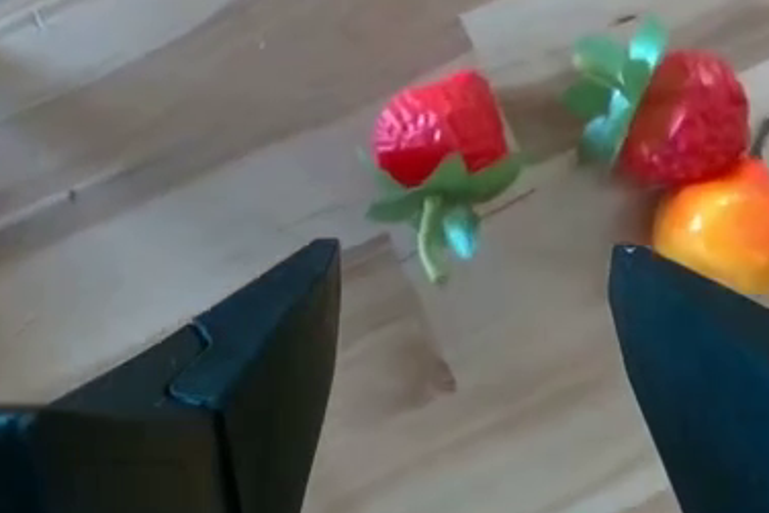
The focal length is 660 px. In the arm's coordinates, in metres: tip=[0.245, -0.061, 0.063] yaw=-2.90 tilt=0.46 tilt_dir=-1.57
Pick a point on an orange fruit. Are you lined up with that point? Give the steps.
Orange fruit: at (727, 231)
Going straight down, the gripper lands at: (439, 263)
Error right in the picture ≈ 0.063 m
Error up in the picture ≈ 0.007 m
Picture right, in the arm's axes = (cos(yaw), sin(yaw)) = (cos(-2.90), sin(-2.90)) = (-0.971, -0.239)
Picture up, in the arm's axes = (-sin(yaw), cos(yaw)) = (0.239, -0.971)
Move = error right × picture right + error up × picture up = 0.063 × (-0.971, -0.239) + 0.007 × (0.239, -0.971) = (-0.059, -0.022) m
New position = tip + move = (0.245, -0.061) + (-0.059, -0.022) = (0.186, -0.083) m
Distance to move = √((-0.059)² + (-0.022)²) = 0.063 m
Lined up (within 0.02 m)? 0.063 ≥ 0.02, so no
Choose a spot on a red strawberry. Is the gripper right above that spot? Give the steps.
Red strawberry: at (440, 129)
Going straight down, the gripper lands at: (439, 263)
Error right in the picture ≈ 0.000 m
Error up in the picture ≈ 0.029 m
Picture right, in the arm's axes = (cos(yaw), sin(yaw)) = (cos(-2.90), sin(-2.90)) = (-0.971, -0.239)
Picture up, in the arm's axes = (-sin(yaw), cos(yaw)) = (0.239, -0.971)
Move = error right × picture right + error up × picture up = 0.000 × (-0.971, -0.239) + 0.029 × (0.239, -0.971) = (0.007, -0.028) m
New position = tip + move = (0.245, -0.061) + (0.007, -0.028) = (0.252, -0.089) m
Distance to move = √(0.007² + (-0.028)²) = 0.029 m
Lined up (within 0.02 m)? 0.029 ≥ 0.02, so no
